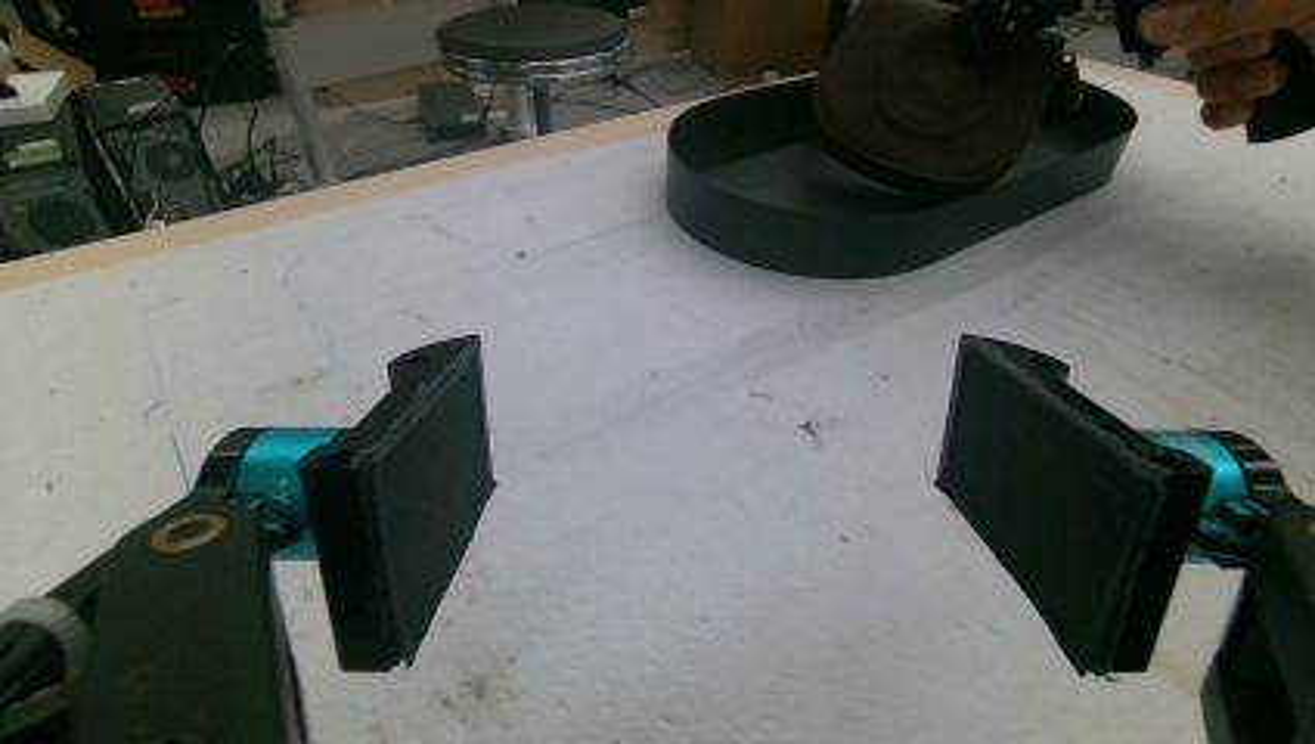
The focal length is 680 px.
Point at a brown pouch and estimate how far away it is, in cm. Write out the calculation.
Pixel: (928, 116)
Edges: (819, 66), (1034, 128)
Size in the image = sqrt((1034 - 819)^2 + (128 - 66)^2) = 224 px
Real size: about 10.6 cm
Distance from the camera = focal length * real size / size in the image = 680 * 10.6 / 224 = 32.2 cm
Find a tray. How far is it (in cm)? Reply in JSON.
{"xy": [888, 240], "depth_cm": 28.2}
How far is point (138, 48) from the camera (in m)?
1.973
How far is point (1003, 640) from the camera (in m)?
0.166
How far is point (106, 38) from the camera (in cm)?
194.2
